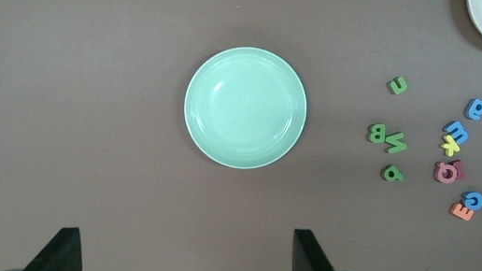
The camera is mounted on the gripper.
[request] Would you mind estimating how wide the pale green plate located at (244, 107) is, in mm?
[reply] Approximately 200 millimetres
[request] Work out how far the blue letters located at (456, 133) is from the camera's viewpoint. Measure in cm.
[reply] Approximately 61.0 centimetres
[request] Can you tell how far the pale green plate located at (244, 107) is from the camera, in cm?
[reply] Approximately 61.3 centimetres
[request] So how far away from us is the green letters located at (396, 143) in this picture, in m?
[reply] Approximately 0.613 metres
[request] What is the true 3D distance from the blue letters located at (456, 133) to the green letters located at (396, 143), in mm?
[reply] Approximately 102 millimetres
